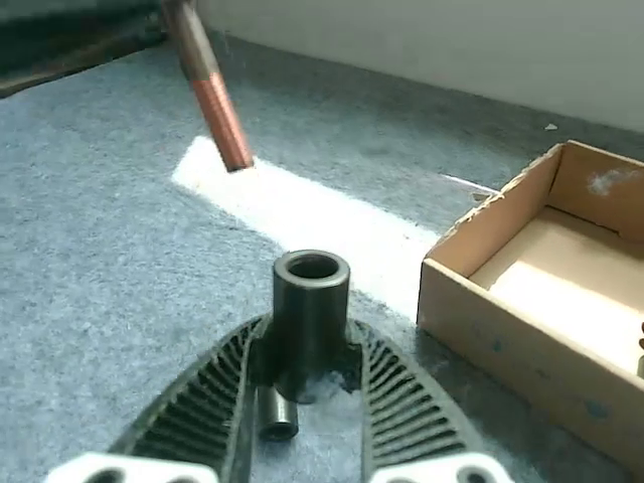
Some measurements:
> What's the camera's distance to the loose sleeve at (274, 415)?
20.3 cm
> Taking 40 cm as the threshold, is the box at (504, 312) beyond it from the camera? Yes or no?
no
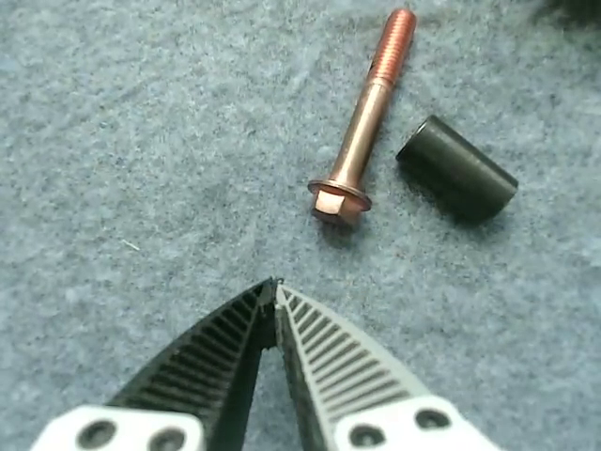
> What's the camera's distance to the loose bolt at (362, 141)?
13.3 cm
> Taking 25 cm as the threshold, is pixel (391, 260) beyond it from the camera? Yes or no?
no
